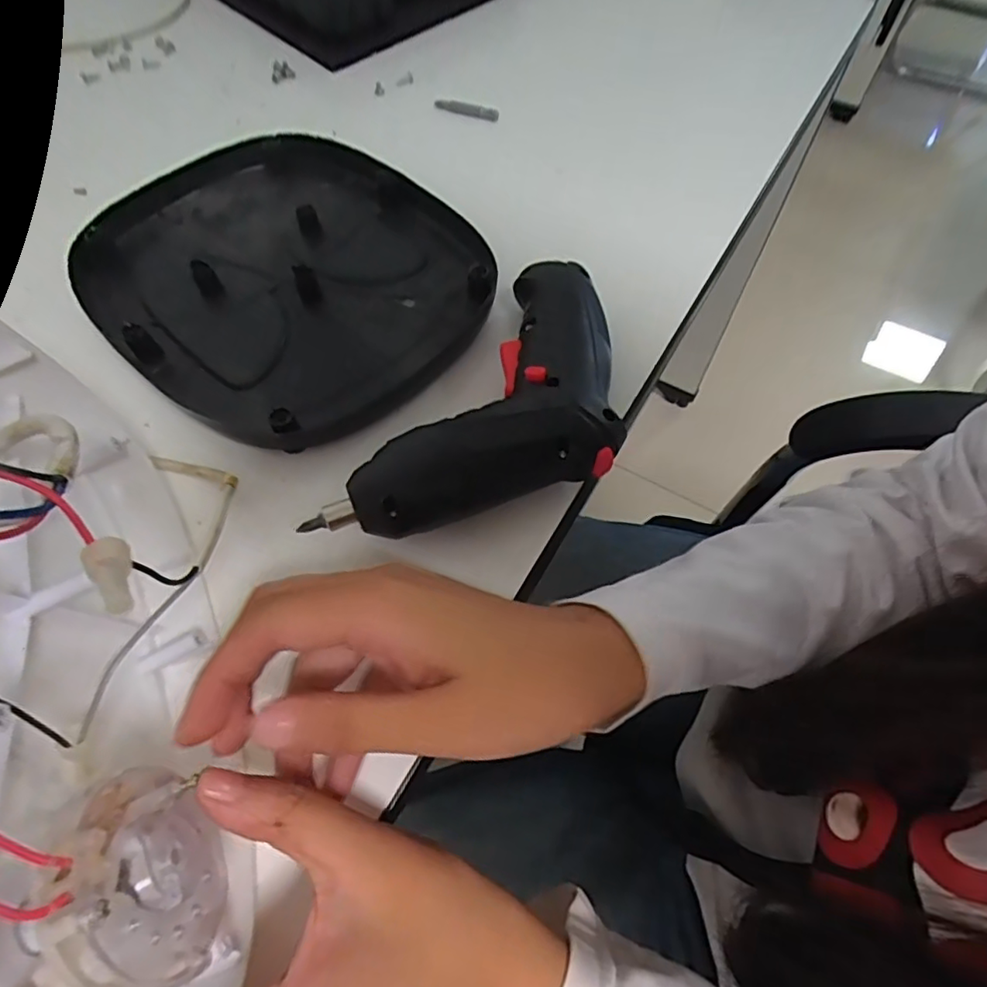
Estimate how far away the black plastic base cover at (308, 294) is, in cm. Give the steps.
Endpoints: (175, 171), (407, 401)
True size ≈ 18.5 cm
Size in the image = √((407 - 175)² + (401 - 171)²) = 327 px
Focal length ≈ 580 px
Depth = focal length × true size / size in the image = 580 × 18.5 / 327 = 32.8 cm
